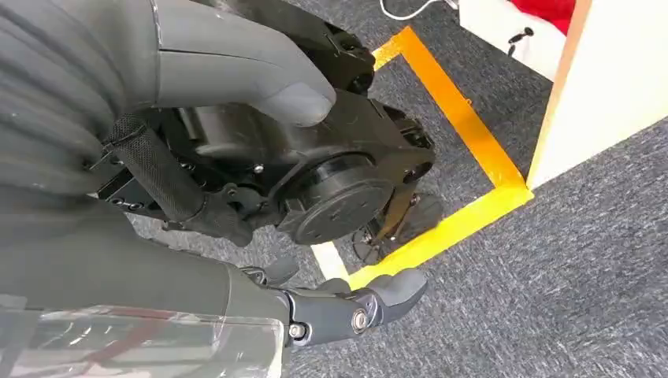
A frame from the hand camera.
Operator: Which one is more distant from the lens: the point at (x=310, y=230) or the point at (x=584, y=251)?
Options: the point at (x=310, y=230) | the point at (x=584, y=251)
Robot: the point at (x=584, y=251)
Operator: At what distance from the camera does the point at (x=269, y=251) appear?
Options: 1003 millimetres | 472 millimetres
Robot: 1003 millimetres
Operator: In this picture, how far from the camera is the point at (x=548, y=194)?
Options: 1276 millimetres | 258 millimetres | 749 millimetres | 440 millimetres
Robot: 749 millimetres
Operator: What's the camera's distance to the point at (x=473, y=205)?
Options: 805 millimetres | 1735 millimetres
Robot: 805 millimetres
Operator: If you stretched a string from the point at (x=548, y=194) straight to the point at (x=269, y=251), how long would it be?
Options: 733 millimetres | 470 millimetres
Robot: 733 millimetres
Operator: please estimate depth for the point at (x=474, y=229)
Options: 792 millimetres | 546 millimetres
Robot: 792 millimetres
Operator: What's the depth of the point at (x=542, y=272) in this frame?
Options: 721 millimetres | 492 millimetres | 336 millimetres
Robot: 721 millimetres
